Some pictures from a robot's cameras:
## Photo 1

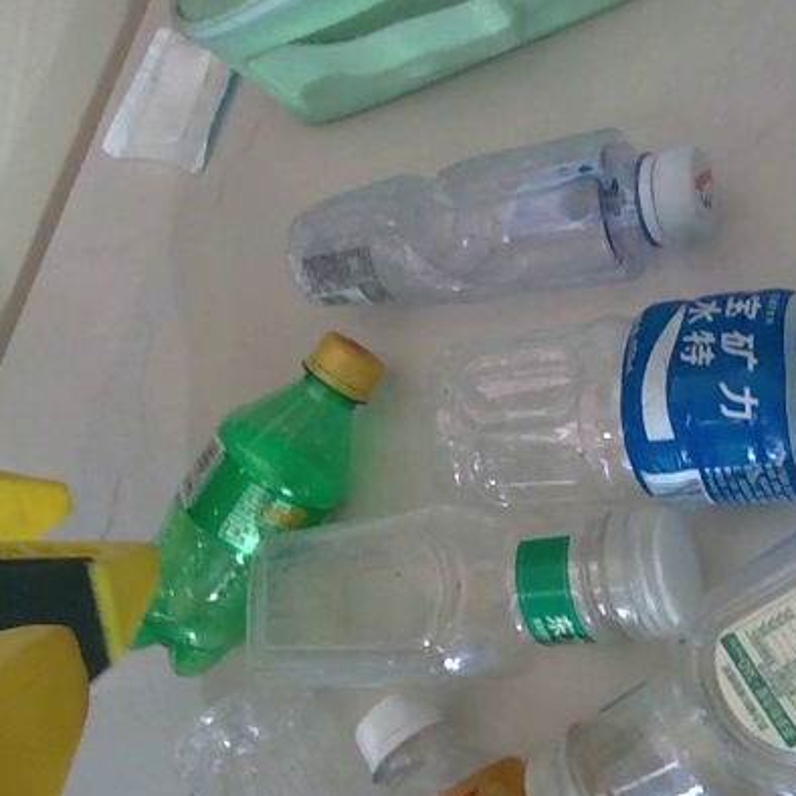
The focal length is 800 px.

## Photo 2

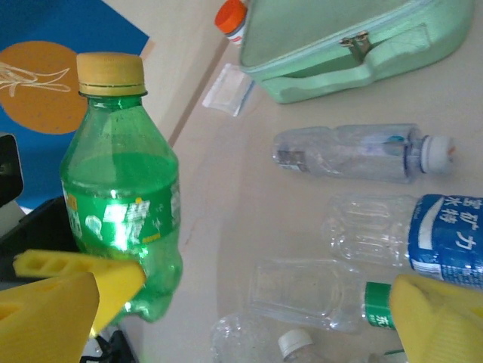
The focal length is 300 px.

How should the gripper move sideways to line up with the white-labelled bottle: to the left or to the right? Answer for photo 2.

right

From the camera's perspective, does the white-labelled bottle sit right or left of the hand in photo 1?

right

